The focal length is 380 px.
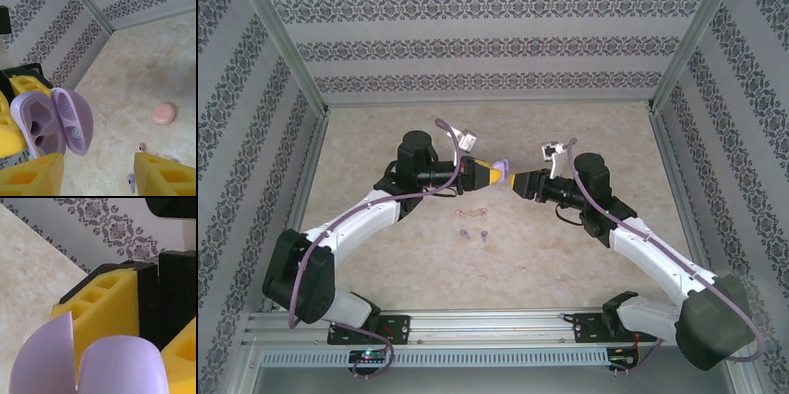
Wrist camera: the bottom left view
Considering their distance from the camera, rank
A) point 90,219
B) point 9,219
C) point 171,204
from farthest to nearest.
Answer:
1. point 90,219
2. point 9,219
3. point 171,204

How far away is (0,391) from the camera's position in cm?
40.3

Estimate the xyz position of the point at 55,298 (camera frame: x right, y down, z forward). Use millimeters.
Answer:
(-62, 5, 571)

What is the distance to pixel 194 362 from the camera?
0.375 ft

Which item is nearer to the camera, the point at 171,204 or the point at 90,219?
the point at 171,204

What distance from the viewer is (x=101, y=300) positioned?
0.164 m

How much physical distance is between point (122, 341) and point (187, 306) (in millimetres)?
110

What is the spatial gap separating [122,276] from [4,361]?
29.6 cm

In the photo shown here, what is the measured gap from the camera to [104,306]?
0.539ft

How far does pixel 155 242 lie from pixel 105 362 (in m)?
0.625

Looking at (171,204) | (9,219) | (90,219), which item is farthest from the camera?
(90,219)

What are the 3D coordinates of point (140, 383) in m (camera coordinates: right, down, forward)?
(0.008, 0.017, 0.074)

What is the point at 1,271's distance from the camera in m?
0.535

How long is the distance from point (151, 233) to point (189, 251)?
503mm

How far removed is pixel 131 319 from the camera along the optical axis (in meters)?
0.179

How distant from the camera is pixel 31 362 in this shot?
0.093 m

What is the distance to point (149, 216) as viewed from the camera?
26.26 inches

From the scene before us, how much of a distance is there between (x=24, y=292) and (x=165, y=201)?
0.392 meters

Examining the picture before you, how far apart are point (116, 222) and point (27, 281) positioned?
0.729 ft

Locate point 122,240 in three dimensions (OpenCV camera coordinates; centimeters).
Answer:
(4.7, -10.3, 70.1)

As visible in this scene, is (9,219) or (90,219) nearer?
(9,219)

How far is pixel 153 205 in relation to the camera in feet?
0.579
